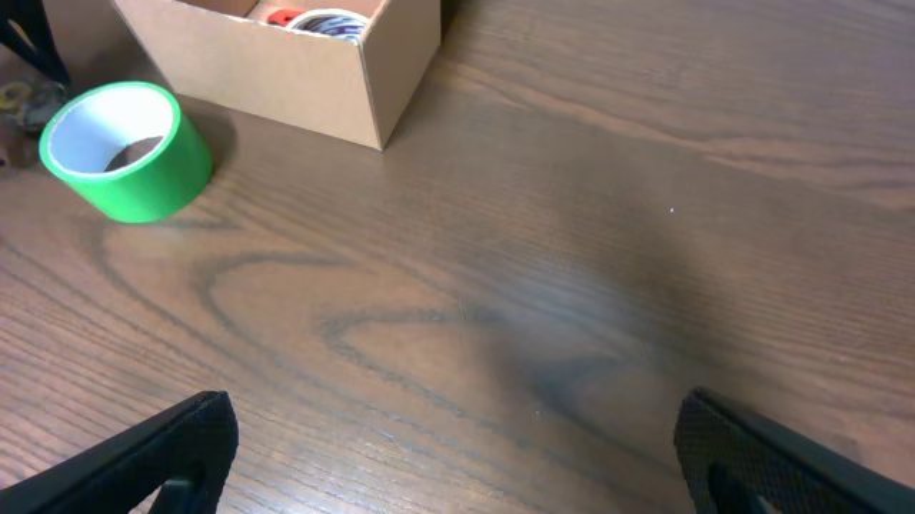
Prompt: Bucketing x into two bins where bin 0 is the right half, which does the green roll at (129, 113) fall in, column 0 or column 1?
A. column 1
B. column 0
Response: A.

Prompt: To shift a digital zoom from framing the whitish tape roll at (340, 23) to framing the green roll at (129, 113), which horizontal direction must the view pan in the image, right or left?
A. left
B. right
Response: A.

